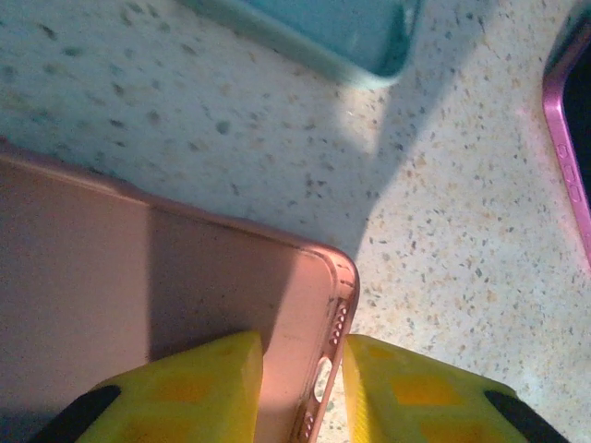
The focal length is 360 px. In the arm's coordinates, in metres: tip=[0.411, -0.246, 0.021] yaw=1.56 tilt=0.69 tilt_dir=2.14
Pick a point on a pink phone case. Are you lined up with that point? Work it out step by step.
Pink phone case: pixel (138, 268)
Where the gripper would land if lowered straight down: (289, 345)
Error right in the image ≈ -0.037 m
Error up in the image ≈ 0.027 m
Image right, in the arm's axes = (cos(yaw), sin(yaw)) = (cos(1.56), sin(1.56)) = (0.011, 1.000)
Image up, in the arm's axes = (-sin(yaw), cos(yaw)) = (-1.000, 0.011)
Move = error right × image right + error up × image up = -0.037 × (0.011, 1.000) + 0.027 × (-1.000, 0.011) = (-0.027, -0.037) m
New position = tip + move = (0.411, -0.246) + (-0.027, -0.037) = (0.384, -0.283) m
Length of the move = √((-0.027)² + (-0.037)²) = 0.046 m
Lined up (within 0.02 m)? 0.046 ≥ 0.02, so no
